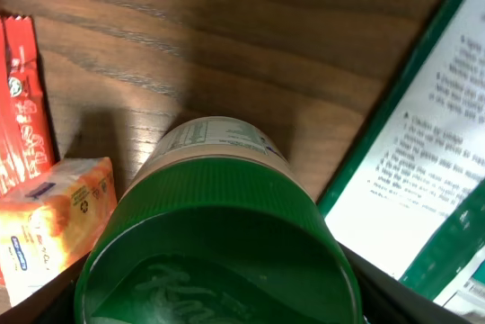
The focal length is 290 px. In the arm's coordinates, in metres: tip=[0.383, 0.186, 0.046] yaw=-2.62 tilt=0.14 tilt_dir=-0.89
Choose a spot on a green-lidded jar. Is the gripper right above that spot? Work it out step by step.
Green-lidded jar: pixel (216, 238)
Where the gripper would land: (211, 198)
Gap right in the picture ≈ 0.003 m
Gap up in the picture ≈ 0.027 m (measured parallel to the ground, though from here the point appears below the landing spot)
Picture right, in the arm's axes = (cos(yaw), sin(yaw)) = (cos(-2.62), sin(-2.62)) = (-0.867, -0.498)
Picture up, in the arm's axes = (-sin(yaw), cos(yaw)) = (0.498, -0.867)
Move = gap right · picture right + gap up · picture up = 0.003 · (-0.867, -0.498) + 0.027 · (0.498, -0.867) = (0.011, -0.025) m
Target = tip + move = (0.383, 0.186) + (0.011, -0.025) = (0.394, 0.161) m
Length of the move = √(0.011² + (-0.025)²) = 0.027 m
Lined up (within 0.02 m)? 0.027 ≥ 0.02, so no
